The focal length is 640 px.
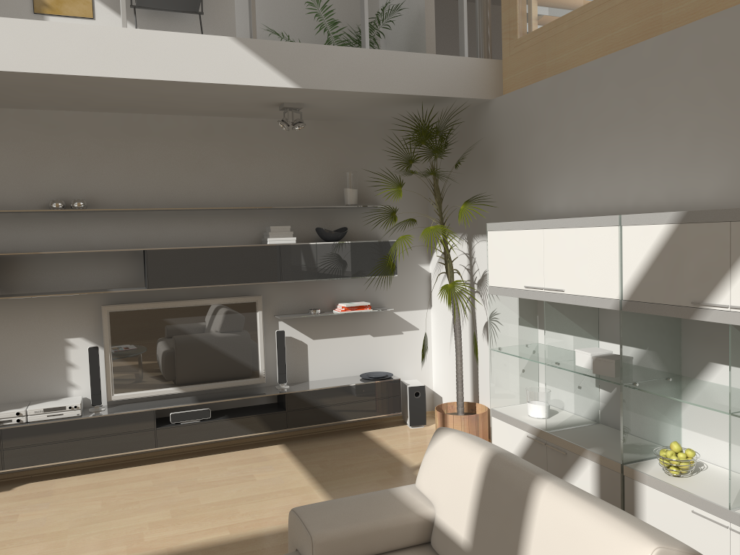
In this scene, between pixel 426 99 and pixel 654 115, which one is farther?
pixel 426 99

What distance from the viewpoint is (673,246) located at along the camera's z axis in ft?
9.42

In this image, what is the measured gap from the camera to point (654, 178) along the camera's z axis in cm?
346

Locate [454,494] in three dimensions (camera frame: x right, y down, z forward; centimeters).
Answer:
(33, 85, 250)

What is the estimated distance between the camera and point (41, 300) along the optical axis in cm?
475

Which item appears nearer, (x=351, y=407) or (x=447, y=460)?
(x=447, y=460)

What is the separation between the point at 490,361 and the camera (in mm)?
4341

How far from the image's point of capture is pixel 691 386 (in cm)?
311

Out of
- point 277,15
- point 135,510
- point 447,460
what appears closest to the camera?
point 447,460

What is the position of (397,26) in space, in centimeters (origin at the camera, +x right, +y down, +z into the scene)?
(27, -252, 644)

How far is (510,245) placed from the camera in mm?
4044

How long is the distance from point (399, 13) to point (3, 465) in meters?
4.94

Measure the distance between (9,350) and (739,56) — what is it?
16.2ft

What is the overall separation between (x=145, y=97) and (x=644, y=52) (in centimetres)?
319

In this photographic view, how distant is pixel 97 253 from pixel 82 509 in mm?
1851

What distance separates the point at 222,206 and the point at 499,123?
7.50 ft

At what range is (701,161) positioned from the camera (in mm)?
3177

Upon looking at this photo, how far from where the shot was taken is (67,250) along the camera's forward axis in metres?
4.80

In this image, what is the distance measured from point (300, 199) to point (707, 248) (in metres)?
3.46

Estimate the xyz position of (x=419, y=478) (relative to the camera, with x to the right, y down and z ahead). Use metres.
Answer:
(0.21, 0.86, 2.76)

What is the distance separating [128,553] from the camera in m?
3.52

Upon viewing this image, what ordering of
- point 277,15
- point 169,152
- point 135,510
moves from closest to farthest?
point 135,510 → point 169,152 → point 277,15

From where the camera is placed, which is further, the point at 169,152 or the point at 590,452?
the point at 169,152
